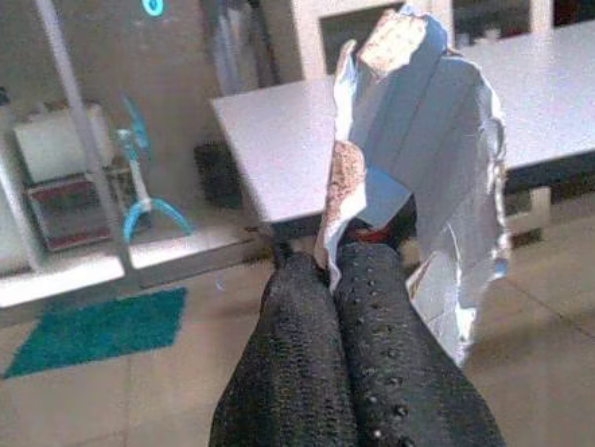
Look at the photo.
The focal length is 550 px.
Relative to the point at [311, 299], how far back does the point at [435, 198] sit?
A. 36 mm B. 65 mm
B.
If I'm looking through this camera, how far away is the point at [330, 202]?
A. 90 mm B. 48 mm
A.
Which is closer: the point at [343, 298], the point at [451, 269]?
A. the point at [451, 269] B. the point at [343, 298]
B.
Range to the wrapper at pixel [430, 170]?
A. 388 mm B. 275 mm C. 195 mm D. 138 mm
D.
